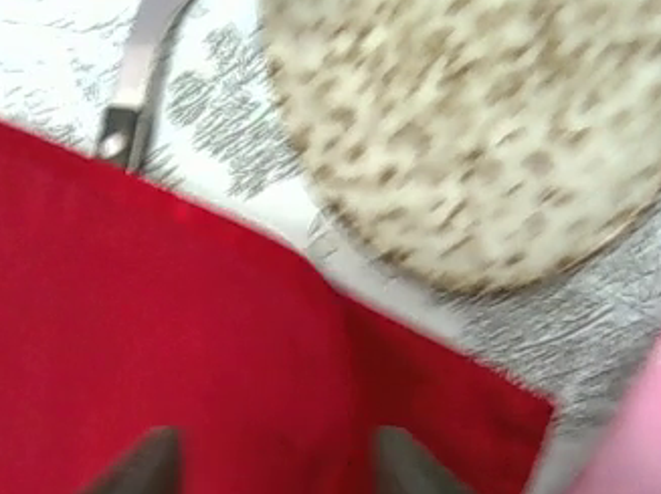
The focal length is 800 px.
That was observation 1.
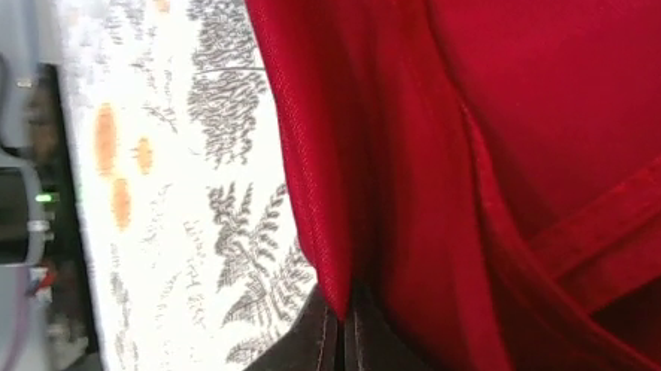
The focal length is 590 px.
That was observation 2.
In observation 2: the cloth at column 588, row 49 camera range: 103 millimetres
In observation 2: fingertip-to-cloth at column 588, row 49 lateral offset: right 44 millimetres
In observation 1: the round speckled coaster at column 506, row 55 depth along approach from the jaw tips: 95 millimetres
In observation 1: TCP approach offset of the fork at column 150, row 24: 140 millimetres
